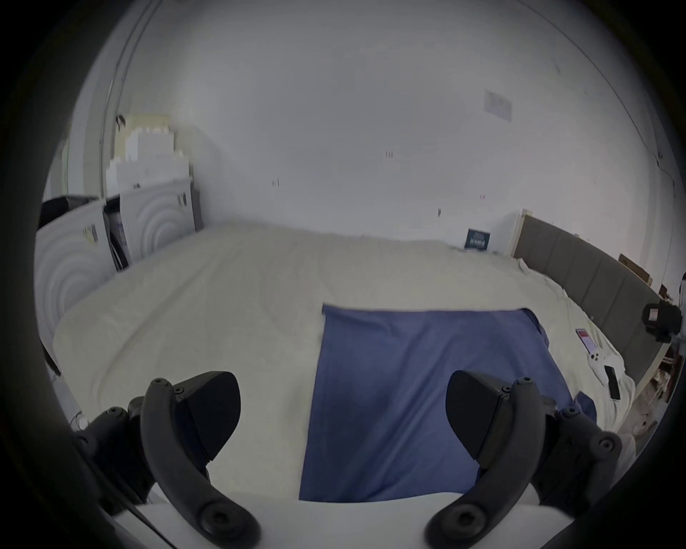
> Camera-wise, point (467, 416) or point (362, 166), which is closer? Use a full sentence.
Comparing point (467, 416) with point (362, 166), the nearer to the camera is point (467, 416).
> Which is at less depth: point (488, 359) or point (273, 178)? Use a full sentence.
The nearer to the camera, of point (488, 359) and point (273, 178), is point (488, 359).
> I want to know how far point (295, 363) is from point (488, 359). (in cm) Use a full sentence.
The estimated distance from point (488, 359) to point (295, 363) is 40.8 cm.
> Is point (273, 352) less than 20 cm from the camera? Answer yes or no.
no
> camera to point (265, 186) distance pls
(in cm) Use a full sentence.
The camera's distance to point (265, 186) comes out to 109.6 cm.
